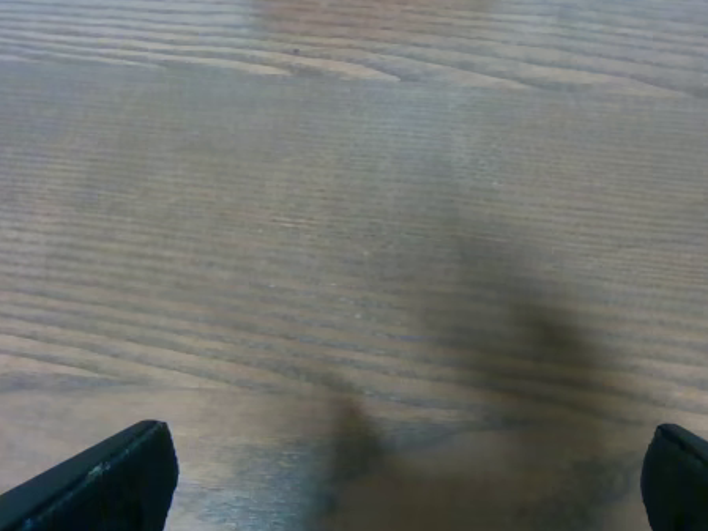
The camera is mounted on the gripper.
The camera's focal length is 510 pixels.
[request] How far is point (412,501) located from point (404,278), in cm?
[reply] That's roughly 9 cm.
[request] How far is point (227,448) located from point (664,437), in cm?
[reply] That's roughly 15 cm.
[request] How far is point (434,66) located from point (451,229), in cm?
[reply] That's roughly 11 cm.
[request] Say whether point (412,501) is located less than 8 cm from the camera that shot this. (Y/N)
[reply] N
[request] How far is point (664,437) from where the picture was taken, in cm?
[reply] Roughly 8 cm from the viewpoint.
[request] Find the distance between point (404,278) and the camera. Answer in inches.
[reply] Approximately 8 in.
